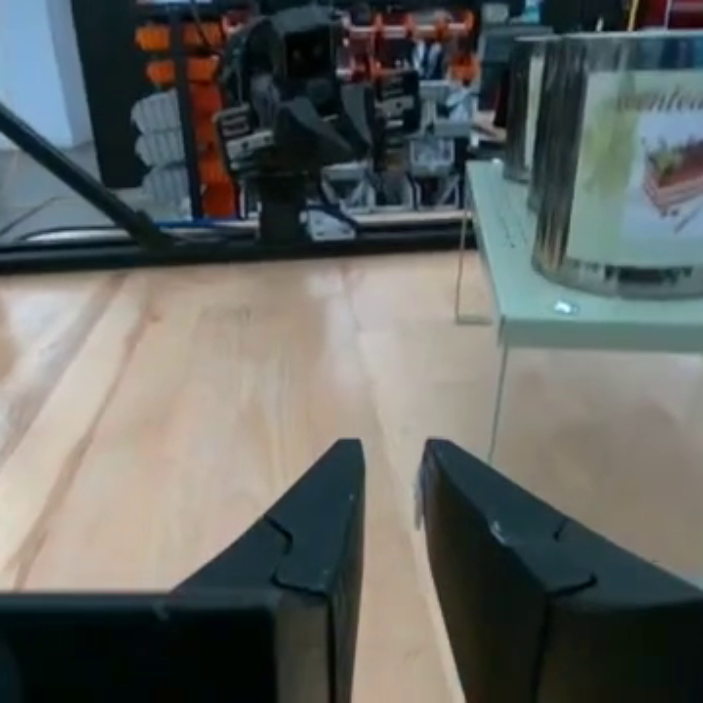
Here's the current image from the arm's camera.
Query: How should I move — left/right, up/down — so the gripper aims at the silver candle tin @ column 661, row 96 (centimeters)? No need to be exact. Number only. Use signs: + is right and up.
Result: (10, 6)
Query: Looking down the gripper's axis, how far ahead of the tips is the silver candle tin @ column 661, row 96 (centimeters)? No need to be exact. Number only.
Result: 13
